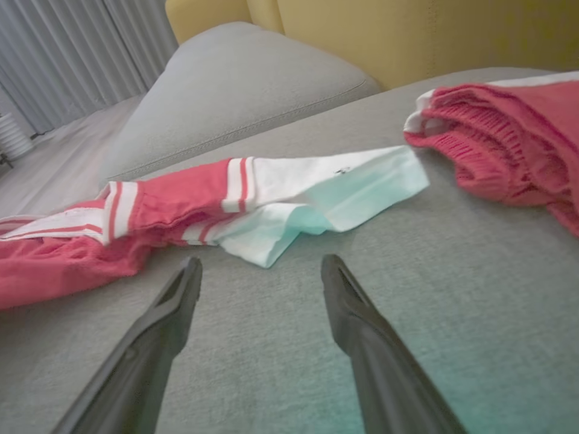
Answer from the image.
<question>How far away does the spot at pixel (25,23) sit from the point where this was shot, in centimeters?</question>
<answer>around 264.4 cm</answer>
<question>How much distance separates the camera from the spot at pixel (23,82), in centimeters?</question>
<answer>around 288.2 cm</answer>
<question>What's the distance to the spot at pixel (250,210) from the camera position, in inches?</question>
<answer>around 6.7 in</answer>
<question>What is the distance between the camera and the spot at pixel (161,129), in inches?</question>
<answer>around 21.4 in</answer>
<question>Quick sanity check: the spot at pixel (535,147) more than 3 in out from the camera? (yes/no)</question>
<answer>yes</answer>
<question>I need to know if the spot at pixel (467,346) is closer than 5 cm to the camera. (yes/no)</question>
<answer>no</answer>
